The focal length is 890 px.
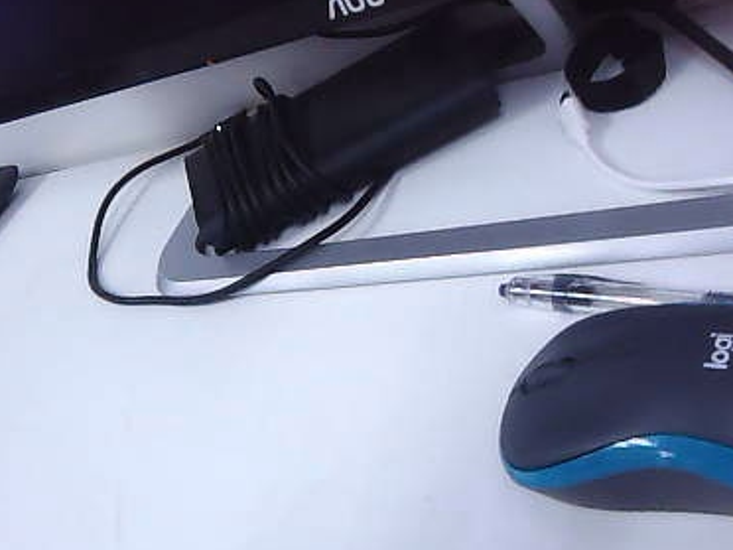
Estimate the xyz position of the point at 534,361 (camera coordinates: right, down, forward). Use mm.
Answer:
(50, 26, 265)

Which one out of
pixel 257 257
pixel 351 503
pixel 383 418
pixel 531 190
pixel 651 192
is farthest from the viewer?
pixel 257 257

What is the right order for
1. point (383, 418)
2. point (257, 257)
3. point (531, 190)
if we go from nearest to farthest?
point (383, 418) → point (531, 190) → point (257, 257)

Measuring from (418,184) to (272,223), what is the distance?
2.69 inches

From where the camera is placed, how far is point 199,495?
0.313m

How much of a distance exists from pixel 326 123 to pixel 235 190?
0.167 feet

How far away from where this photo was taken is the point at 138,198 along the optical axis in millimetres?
509

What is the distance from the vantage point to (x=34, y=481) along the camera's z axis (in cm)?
35.9

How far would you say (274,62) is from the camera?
1.570 ft

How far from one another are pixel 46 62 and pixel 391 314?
0.196 meters

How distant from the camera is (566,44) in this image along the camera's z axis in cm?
39.0

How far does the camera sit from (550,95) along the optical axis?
40.0 centimetres

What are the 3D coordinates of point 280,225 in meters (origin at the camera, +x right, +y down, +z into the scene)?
(-0.039, -0.022, 0.409)

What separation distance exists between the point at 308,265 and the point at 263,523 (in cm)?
12.1

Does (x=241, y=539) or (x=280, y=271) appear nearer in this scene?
(x=241, y=539)

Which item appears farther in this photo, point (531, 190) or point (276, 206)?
point (276, 206)

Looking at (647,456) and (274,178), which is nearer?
(647,456)

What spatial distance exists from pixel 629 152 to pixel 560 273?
0.066 m

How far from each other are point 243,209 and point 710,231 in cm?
20.2

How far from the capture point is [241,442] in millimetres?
324

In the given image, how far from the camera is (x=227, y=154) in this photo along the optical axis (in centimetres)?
42.4

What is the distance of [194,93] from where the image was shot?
0.513 meters

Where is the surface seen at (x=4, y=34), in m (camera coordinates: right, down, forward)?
(-0.158, -0.105, 0.398)
